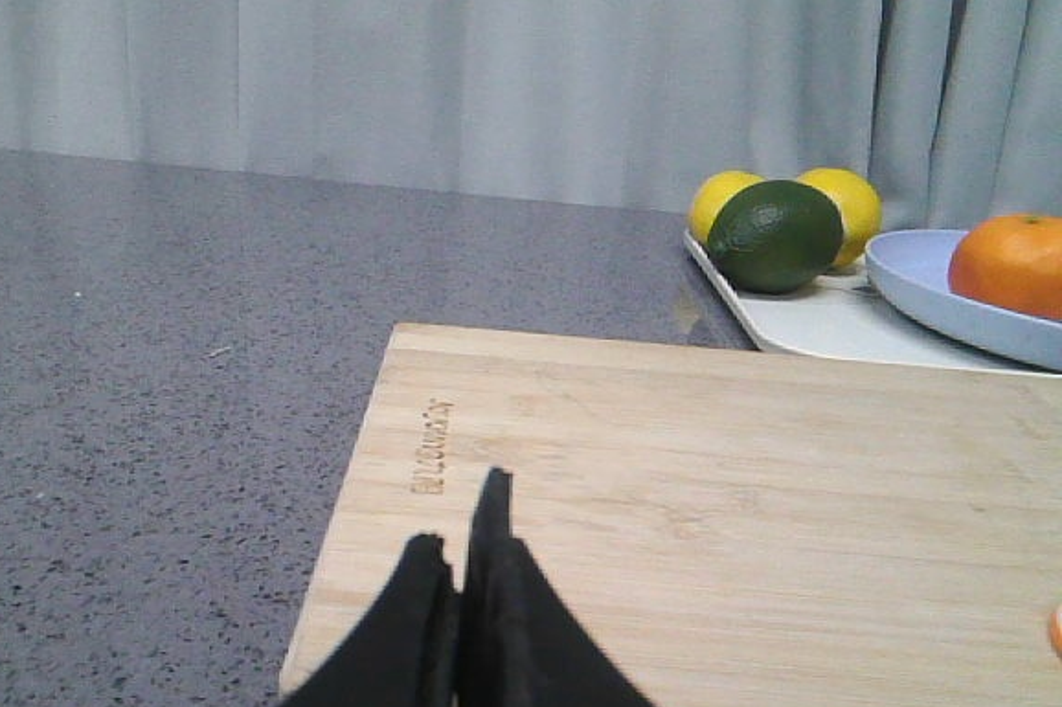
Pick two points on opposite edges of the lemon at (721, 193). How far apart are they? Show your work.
Physical size ≈ 5.3 cm
Endpoints: (690, 228), (742, 171)
Size in pixels = sqrt((742 - 690)^2 + (228 - 171)^2) = 77 px
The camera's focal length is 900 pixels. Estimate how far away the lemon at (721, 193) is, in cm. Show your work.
Depth = focal length * physical size / size in pixels = 900 * 5.3 / 77 = 61.9 cm
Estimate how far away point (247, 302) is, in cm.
47.4
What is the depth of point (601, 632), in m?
0.221
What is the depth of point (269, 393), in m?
0.371
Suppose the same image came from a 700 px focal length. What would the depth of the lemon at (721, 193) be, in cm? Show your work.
Depth = focal length * physical size / size in pixels = 700 * 5.3 / 77 = 48.2 cm
